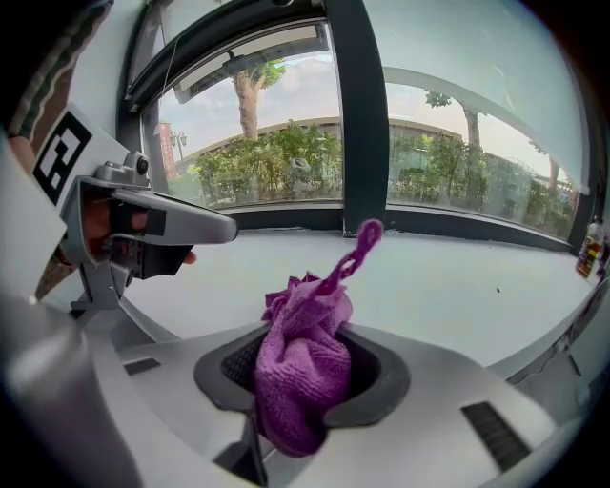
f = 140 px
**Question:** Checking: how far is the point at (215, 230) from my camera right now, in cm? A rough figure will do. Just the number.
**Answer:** 10

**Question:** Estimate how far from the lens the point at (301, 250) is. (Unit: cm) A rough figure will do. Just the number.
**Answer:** 26

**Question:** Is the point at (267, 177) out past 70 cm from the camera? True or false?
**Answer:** false

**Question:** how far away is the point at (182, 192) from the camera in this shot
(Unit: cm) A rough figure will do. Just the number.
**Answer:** 47

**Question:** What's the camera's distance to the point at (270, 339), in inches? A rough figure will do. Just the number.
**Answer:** 3

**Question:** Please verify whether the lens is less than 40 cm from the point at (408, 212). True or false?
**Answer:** true

